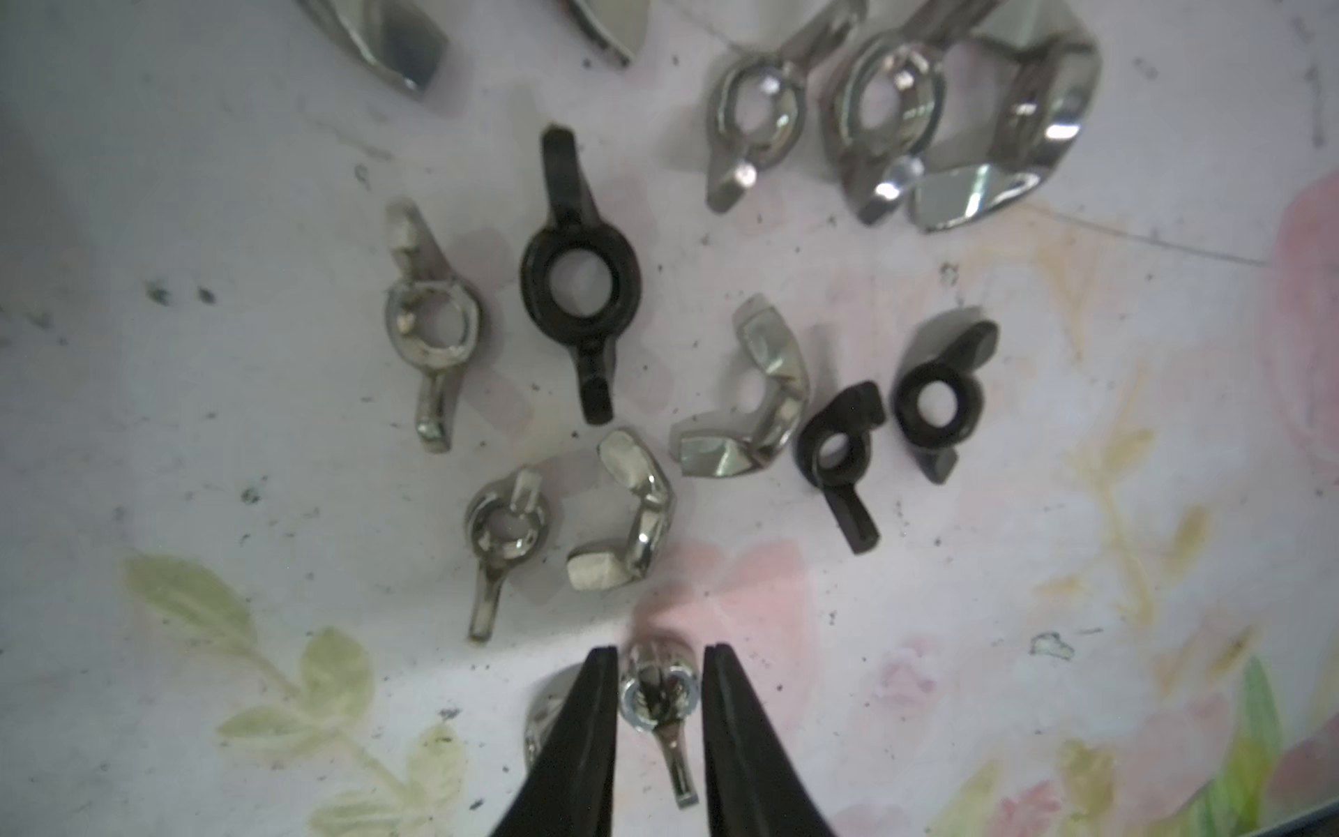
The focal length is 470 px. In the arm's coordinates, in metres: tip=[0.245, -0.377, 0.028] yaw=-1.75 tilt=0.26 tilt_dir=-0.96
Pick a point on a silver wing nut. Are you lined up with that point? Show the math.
Silver wing nut: at (656, 701)
Where the gripper would land: (649, 620)
Offset right in the picture ≈ 0.001 m
Offset up in the picture ≈ -0.016 m
Picture right, in the arm's axes = (cos(yaw), sin(yaw)) = (cos(-1.75), sin(-1.75)) = (-0.178, -0.984)
Picture up, in the arm's axes = (-sin(yaw), cos(yaw)) = (0.984, -0.178)
Move = offset right × picture right + offset up × picture up = 0.001 × (-0.178, -0.984) + (-0.016) × (0.984, -0.178) = (-0.016, 0.002) m
New position = tip + move = (0.245, -0.377) + (-0.016, 0.002) = (0.229, -0.375) m
Distance to move = √((-0.016)² + 0.002²) = 0.016 m
Lined up (within 0.02 m)? 0.016 < 0.02, so yes
